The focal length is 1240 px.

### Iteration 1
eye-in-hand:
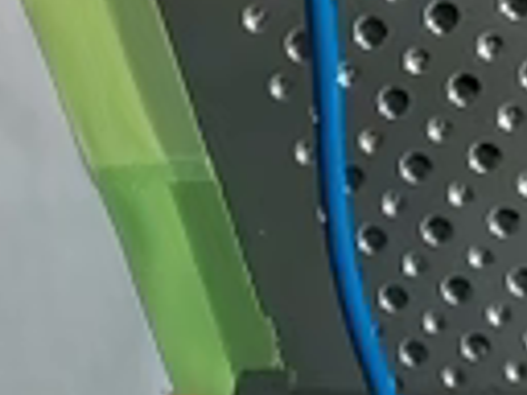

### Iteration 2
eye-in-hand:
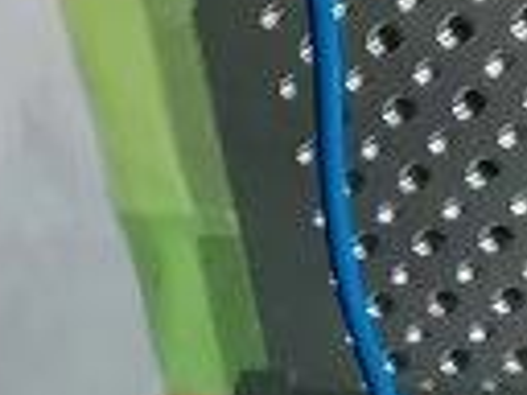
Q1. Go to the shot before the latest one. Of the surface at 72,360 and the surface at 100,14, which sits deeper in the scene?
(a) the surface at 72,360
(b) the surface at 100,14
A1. (a)

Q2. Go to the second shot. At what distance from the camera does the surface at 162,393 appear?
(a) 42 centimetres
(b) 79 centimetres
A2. (a)

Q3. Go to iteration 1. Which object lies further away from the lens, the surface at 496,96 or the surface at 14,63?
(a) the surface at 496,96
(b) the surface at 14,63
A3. (b)

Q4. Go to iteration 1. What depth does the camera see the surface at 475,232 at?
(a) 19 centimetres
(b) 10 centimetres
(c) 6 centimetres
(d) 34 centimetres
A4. (d)

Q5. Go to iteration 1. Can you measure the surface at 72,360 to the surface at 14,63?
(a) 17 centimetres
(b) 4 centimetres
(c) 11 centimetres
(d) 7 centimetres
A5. (c)

